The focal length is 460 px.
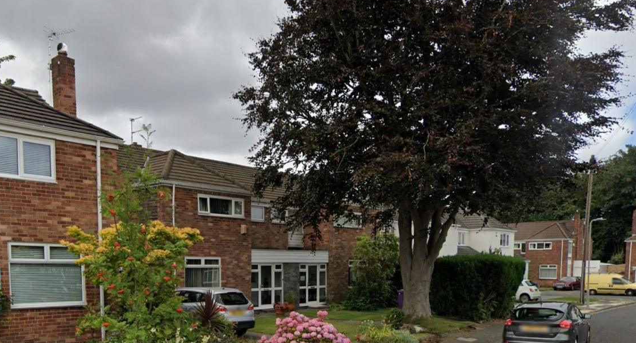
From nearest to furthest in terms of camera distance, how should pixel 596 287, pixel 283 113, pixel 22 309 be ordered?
pixel 22 309
pixel 283 113
pixel 596 287

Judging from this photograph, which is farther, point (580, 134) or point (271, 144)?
point (271, 144)

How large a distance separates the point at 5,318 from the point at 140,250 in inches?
185

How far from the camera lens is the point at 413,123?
508 inches

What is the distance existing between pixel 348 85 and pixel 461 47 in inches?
146

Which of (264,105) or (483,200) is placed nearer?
(483,200)

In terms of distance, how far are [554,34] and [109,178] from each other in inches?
478

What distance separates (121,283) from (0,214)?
4.63 metres

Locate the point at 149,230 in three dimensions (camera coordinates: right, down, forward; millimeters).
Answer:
(-3171, 1119, 8695)

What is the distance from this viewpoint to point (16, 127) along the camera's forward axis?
34.5ft

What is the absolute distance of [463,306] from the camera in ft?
59.8

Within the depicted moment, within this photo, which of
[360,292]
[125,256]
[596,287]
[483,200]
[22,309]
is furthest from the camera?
[596,287]

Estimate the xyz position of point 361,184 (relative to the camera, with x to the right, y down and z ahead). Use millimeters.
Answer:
(1216, 373, 12730)

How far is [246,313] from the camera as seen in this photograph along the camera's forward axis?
13.6m

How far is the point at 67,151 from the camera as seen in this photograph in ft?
37.1

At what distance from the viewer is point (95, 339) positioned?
10560 millimetres

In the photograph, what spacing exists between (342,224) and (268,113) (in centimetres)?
1066

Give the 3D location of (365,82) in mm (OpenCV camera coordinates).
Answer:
(1360, -2511, 12895)

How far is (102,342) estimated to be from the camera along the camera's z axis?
402 inches

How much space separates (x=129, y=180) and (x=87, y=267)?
3167 millimetres

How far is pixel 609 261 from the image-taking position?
61.3 meters

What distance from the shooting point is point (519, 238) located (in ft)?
177

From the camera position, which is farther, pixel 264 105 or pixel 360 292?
pixel 360 292
